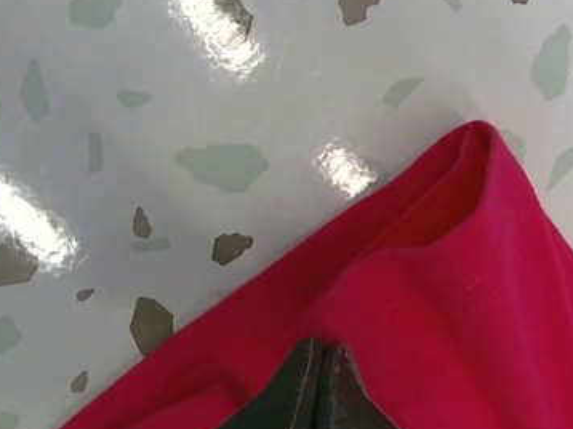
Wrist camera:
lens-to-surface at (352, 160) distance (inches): 7.3
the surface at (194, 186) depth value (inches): 7.1
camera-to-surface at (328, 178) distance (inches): 7.3
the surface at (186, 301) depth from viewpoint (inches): 7.3
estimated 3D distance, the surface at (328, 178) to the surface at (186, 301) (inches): 2.2
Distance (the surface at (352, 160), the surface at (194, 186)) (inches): 1.8
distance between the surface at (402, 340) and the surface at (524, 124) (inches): 3.0
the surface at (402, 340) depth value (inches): 7.1
